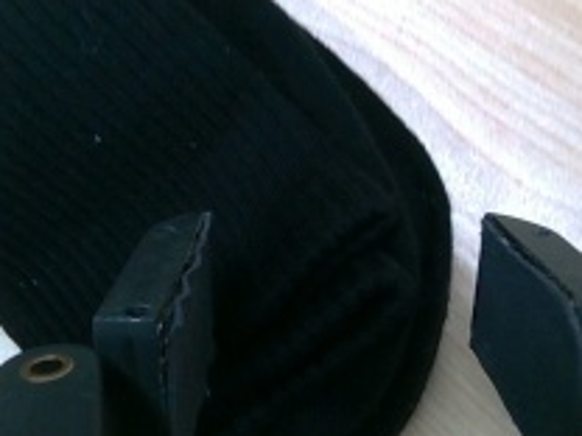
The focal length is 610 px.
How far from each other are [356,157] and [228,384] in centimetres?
4.4

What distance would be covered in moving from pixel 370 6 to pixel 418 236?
61 mm

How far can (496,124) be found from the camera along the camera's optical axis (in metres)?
0.132

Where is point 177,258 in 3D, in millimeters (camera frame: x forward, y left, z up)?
(84, 16, -6)

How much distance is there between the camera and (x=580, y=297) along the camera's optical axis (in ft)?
0.239

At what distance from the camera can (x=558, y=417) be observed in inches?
2.98

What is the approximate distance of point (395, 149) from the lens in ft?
0.433

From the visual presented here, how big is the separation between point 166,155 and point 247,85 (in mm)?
19

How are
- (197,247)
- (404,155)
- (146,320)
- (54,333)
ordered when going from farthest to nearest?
(404,155)
(54,333)
(197,247)
(146,320)

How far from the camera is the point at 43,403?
6.2 cm

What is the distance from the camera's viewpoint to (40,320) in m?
0.112

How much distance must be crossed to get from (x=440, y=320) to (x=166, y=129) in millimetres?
60

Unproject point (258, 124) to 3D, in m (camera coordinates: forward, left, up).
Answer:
(0.105, 0.005, 0.016)

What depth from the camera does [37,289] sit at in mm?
112

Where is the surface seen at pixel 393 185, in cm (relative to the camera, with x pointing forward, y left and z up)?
(10.4, -1.8, 0.6)

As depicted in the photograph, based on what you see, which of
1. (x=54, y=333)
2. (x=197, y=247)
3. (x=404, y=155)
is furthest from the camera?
(x=404, y=155)

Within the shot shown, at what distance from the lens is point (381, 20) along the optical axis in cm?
14.0

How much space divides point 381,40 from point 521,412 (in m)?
0.088

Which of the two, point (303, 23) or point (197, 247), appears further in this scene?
point (303, 23)

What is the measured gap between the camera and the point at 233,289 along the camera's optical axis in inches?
3.98

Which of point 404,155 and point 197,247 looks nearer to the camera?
point 197,247

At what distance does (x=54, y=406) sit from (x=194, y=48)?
0.064 metres

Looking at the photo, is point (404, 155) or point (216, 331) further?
point (404, 155)
